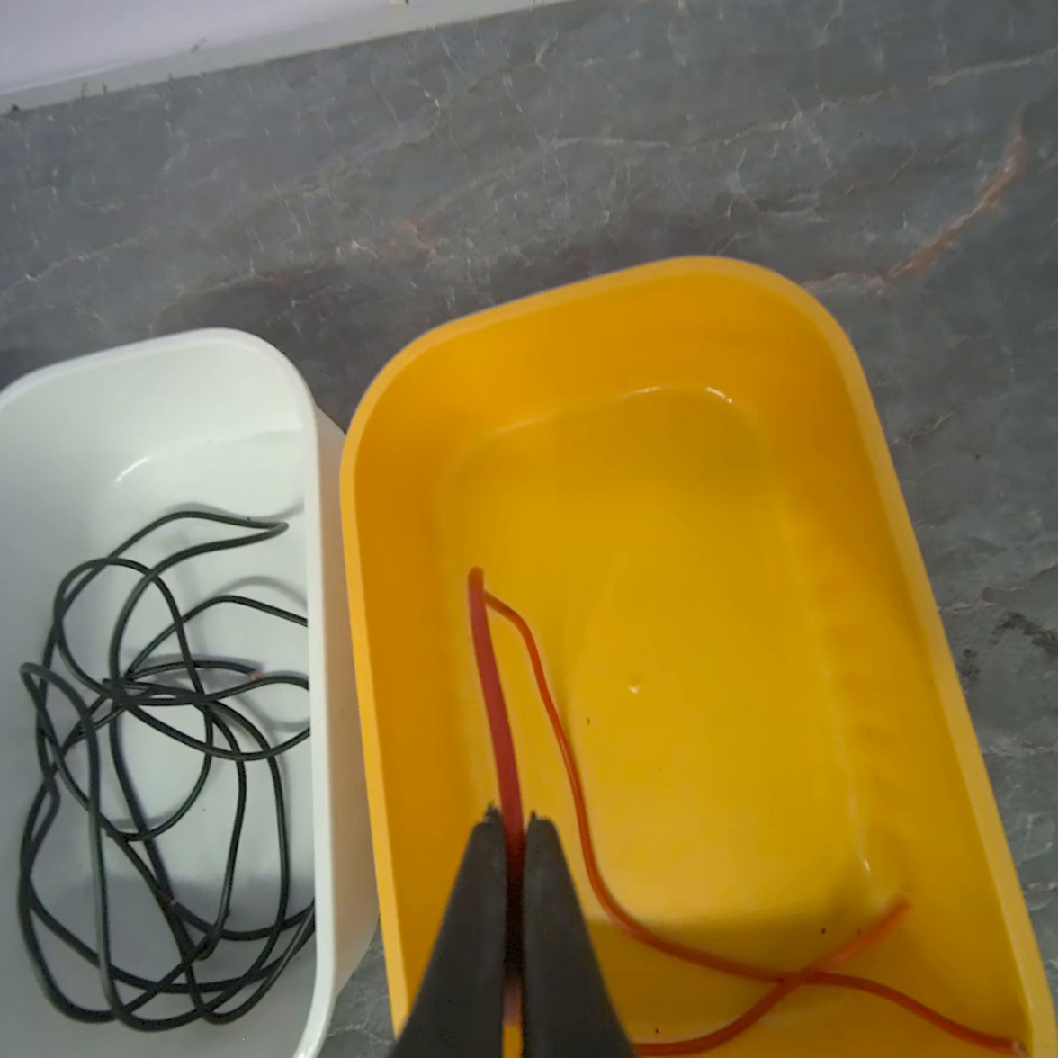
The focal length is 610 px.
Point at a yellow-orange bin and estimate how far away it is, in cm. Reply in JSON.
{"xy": [621, 439], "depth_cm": 24.6}
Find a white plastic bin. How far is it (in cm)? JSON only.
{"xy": [183, 421], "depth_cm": 27.2}
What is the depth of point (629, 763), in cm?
22.6
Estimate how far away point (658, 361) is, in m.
0.230
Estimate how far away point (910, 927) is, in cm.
18.4
